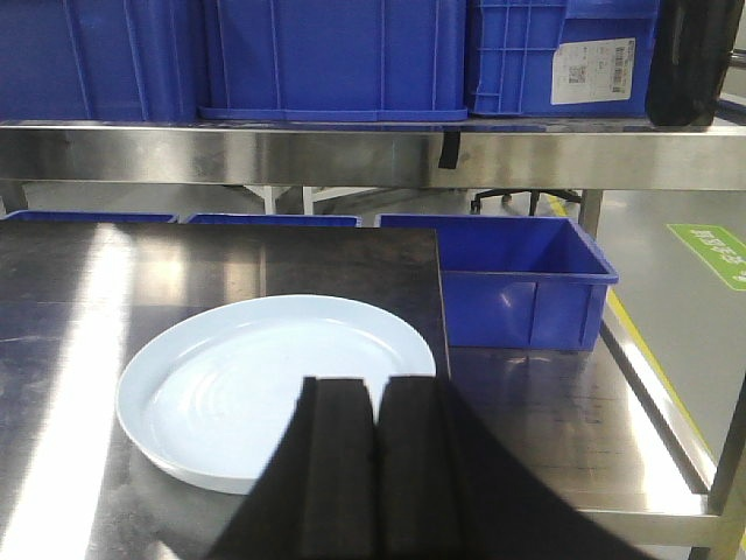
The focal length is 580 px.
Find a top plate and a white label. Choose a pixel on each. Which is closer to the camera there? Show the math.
Top plate: at (208, 393), depth ≈ 35.3 cm
White label: at (591, 70), depth ≈ 72.8 cm
Depths: 35.3 < 72.8
Closer: top plate
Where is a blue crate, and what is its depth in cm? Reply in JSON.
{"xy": [527, 280], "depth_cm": 109.2}
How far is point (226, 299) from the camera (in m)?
0.47
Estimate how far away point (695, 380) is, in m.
1.53
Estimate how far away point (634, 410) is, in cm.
97.5
